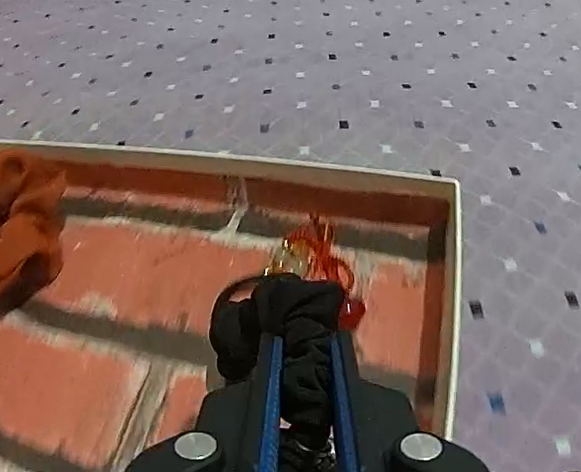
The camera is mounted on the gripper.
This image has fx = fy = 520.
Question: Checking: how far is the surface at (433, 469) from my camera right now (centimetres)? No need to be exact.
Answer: That's 7cm.

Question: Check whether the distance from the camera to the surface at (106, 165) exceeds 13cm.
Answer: Yes

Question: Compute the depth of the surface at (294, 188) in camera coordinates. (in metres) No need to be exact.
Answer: Its depth is about 0.28m.

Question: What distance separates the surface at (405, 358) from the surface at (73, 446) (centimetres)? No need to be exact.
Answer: I'd say 15cm.

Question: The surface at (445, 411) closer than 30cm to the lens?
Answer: Yes

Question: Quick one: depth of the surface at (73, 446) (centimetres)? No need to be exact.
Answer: Its depth is about 20cm.

